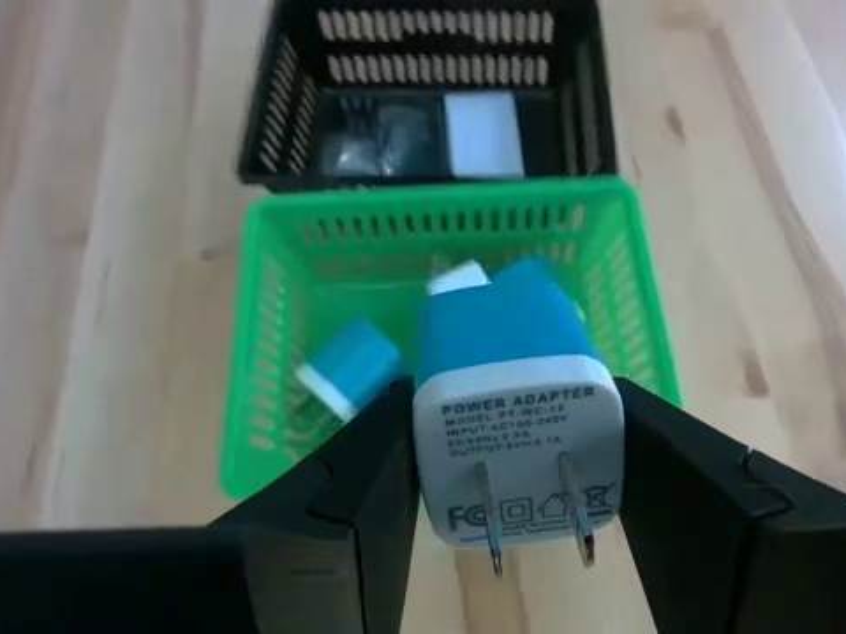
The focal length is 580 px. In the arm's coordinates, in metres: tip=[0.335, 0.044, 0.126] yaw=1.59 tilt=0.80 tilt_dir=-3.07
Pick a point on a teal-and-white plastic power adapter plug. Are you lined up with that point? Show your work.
Teal-and-white plastic power adapter plug: at (506, 409)
Going straight down, the gripper lands at: (527, 410)
Offset right in the picture ≈ -0.004 m
Offset up in the picture ≈ -0.006 m
Picture right, in the arm's axes = (cos(yaw), sin(yaw)) = (cos(1.59), sin(1.59)) = (-0.019, 1.000)
Picture up, in the arm's axes = (-sin(yaw), cos(yaw)) = (-1.000, -0.019)
Move = offset right * picture right + offset up * picture up = -0.004 * (-0.019, 1.000) + (-0.006) * (-1.000, -0.019) = (0.006, -0.004) m
New position = tip + move = (0.335, 0.044) + (0.006, -0.004) = (0.341, 0.040) m
Distance to move = sqrt(0.006^2 + (-0.004)^2) = 0.007 m
Lined up (within 0.02 m)? 0.007 < 0.02, so yes
